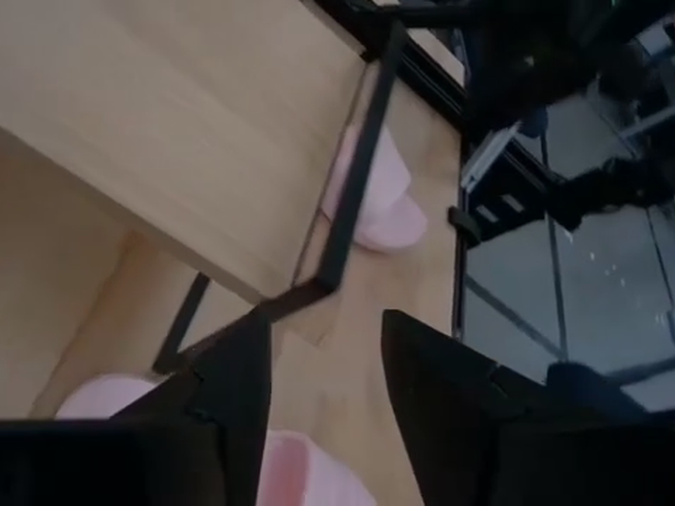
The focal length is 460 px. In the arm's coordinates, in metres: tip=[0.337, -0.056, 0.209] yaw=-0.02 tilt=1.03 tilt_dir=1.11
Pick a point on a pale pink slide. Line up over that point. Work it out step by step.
Pale pink slide: pixel (305, 478)
Spot straight below the gripper: (86, 448)
Error right in the image ~ 0.110 m
Error up in the image ~ -0.014 m
Image right, in the arm's axes = (cos(yaw), sin(yaw)) = (cos(-0.02), sin(-0.02)) = (1.000, -0.020)
Image up, in the arm's axes = (-sin(yaw), cos(yaw)) = (0.020, 1.000)
Move = error right * image right + error up * image up = 0.110 * (1.000, -0.020) + (-0.014) * (0.020, 1.000) = (0.110, -0.016) m
New position = tip + move = (0.337, -0.056) + (0.110, -0.016) = (0.447, -0.072) m
Length of the move = sqrt(0.110**2 + (-0.016)**2) = 0.111 m
Lined up to begin with (within 0.02 m)? 0.111 >= 0.02, so no
